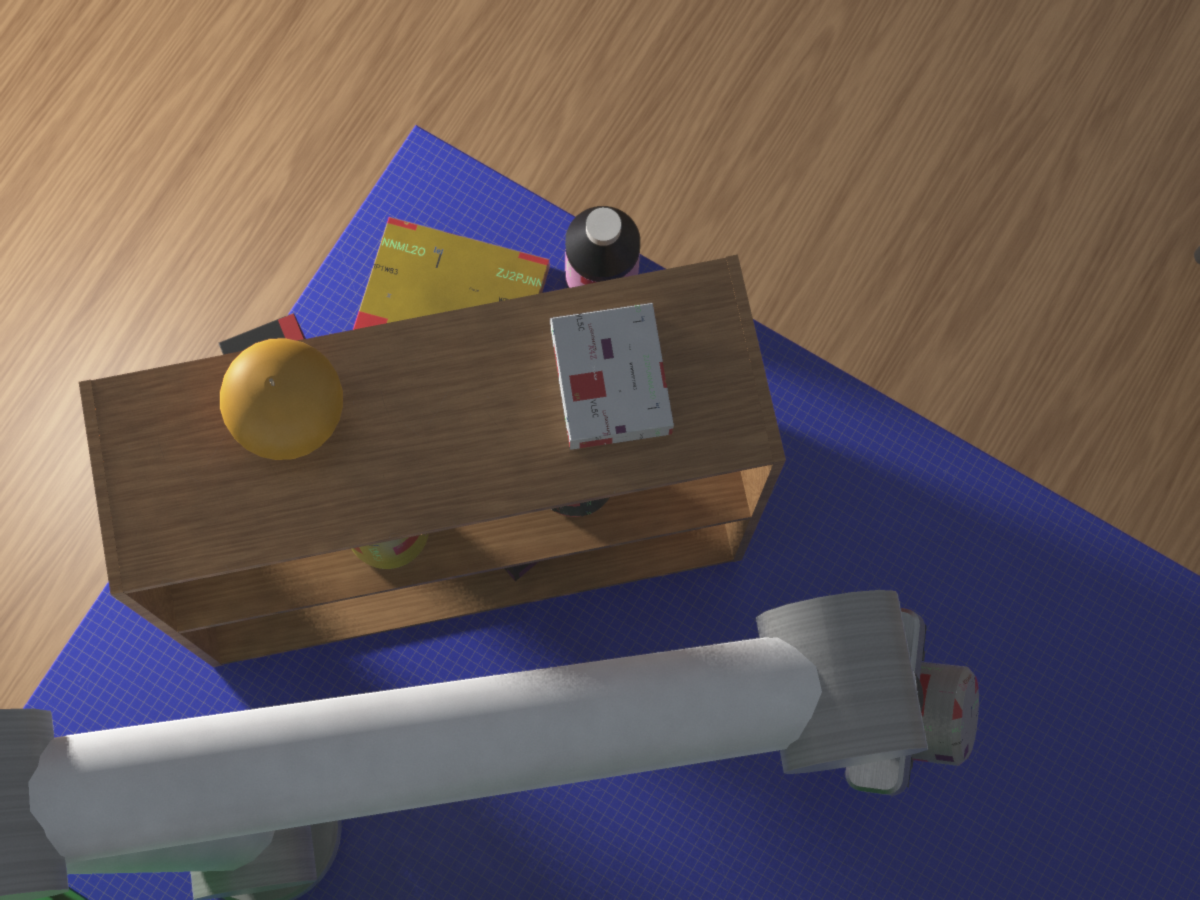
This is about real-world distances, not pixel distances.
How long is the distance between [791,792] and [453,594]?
34.5cm

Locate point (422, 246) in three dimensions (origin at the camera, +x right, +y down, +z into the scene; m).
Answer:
(-0.164, -0.188, 1.825)

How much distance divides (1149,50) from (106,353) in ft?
4.810

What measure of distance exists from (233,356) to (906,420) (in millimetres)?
675

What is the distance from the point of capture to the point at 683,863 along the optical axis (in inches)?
67.66

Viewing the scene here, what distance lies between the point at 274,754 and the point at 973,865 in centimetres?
74.1

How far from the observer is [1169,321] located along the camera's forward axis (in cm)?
262.0

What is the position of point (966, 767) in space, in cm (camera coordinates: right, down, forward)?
(32.2, 27.9, 174.0)

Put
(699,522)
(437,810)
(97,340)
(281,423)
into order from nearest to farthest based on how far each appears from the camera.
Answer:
(281,423), (699,522), (437,810), (97,340)

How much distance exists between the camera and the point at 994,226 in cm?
264.9

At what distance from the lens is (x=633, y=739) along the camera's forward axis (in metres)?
1.296

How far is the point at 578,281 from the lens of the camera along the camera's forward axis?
1.774 m

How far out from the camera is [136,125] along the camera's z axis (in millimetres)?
2671

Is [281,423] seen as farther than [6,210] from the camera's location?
No

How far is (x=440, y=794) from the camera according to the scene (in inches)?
49.93

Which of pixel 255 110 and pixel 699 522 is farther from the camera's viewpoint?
pixel 255 110

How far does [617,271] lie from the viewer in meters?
1.736

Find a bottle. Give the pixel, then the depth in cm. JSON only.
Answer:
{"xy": [601, 246], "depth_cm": 171.6}
